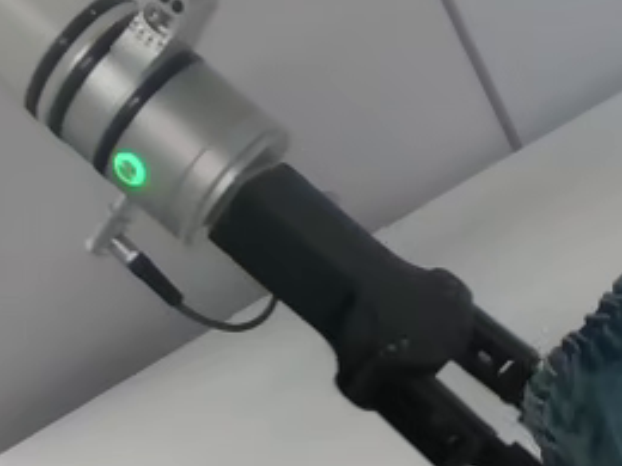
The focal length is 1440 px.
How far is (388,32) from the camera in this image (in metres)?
0.836

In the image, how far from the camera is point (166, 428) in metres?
0.760

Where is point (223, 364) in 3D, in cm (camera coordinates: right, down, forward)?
(-4.8, 7.3, 80.1)

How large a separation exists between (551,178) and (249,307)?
0.193 meters

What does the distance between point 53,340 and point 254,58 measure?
20.3 centimetres

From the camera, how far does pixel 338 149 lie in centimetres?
85.1

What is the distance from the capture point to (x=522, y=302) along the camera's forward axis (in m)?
0.692

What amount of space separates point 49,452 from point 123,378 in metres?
0.076

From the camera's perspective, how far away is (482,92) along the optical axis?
862 millimetres

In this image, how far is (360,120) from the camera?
2.787ft

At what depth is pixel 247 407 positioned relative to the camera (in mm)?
737

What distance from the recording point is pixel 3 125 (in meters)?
0.795

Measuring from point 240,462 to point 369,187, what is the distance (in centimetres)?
23.5

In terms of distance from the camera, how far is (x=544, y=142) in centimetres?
85.2

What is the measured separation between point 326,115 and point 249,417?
203 millimetres

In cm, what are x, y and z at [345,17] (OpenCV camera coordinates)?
(1.9, -12.1, 82.7)

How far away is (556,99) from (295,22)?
0.168 meters

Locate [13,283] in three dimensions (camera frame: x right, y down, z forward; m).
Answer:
(-0.172, 0.029, 0.830)
